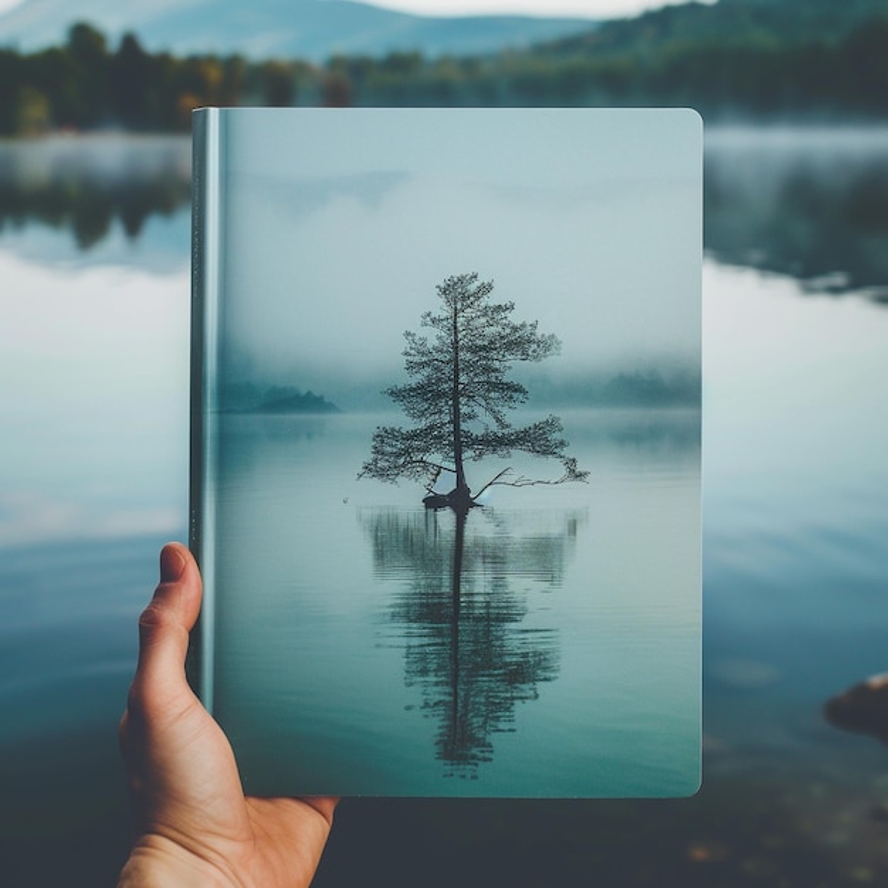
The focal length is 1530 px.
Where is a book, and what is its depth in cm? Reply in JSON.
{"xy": [450, 450], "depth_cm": 47.9}
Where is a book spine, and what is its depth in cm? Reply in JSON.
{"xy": [204, 376], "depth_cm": 47.5}
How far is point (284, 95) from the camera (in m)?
0.595
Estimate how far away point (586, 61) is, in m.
0.578
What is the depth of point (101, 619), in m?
0.562
